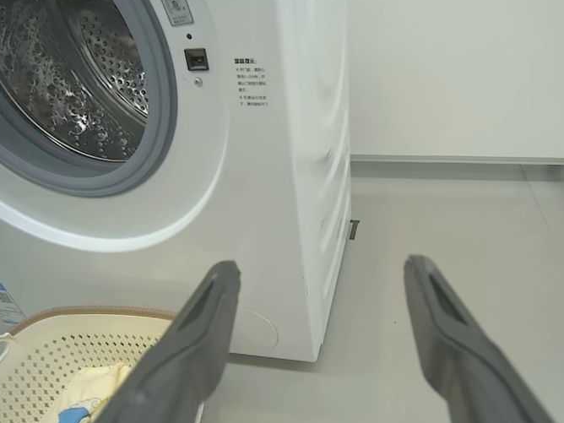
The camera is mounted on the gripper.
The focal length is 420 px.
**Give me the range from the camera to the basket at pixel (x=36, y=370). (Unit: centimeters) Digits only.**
62.3

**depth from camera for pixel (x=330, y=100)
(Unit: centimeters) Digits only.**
58.9

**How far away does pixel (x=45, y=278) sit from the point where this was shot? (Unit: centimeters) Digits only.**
66.1

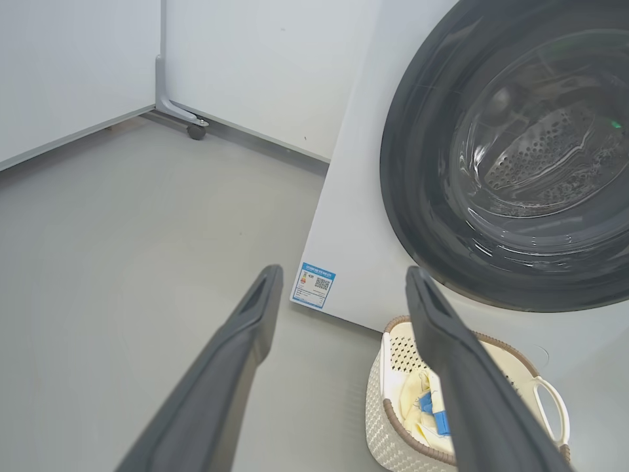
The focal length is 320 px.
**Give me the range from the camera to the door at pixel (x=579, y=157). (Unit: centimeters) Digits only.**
42.0

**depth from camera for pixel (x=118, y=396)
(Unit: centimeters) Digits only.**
48.2

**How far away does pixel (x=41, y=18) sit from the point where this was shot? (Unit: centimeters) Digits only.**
64.8

